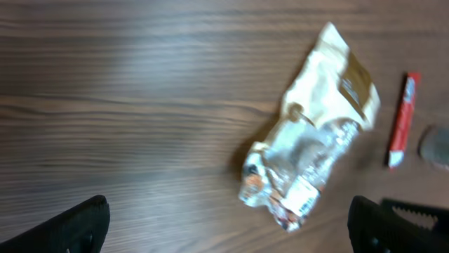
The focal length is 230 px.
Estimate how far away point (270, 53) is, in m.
0.238
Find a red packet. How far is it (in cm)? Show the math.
Location: (398, 146)
Edges: (393, 168), (415, 73)
Span in pixels = sqrt((415 - 393)^2 + (168 - 73)^2) = 98 px
Actual span: about 15.7 cm
Depth = focal length * actual span / span in pixels = 230 * 15.7 / 98 = 36.8 cm
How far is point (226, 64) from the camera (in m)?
0.223
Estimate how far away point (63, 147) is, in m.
0.186
